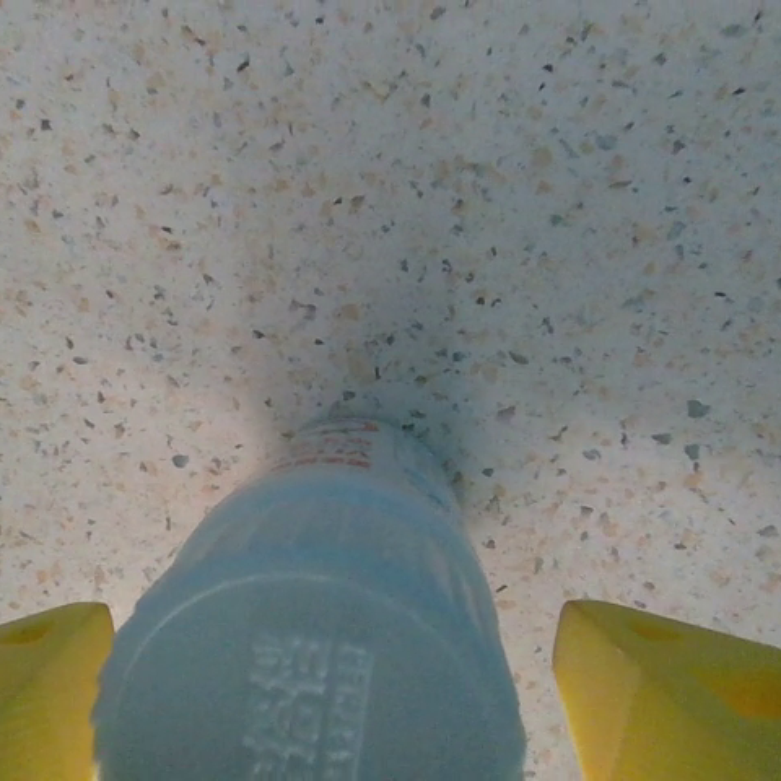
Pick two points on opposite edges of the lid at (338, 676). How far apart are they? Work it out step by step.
Real span ≈ 3.9 cm
Endpoints: (103, 676), (505, 676)
Span in the image = 505 − 103 = 402 px
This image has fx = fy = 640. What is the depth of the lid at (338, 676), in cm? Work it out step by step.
Depth = focal length × real span / span in the image = 640 × 3.9 / 402 = 6.2 cm
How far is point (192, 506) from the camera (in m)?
0.143
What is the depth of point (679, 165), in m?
0.126
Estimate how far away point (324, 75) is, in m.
0.132
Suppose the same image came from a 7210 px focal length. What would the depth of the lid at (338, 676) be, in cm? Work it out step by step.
Depth = focal length × real span / span in the image = 7210 × 3.9 / 402 = 69.9 cm
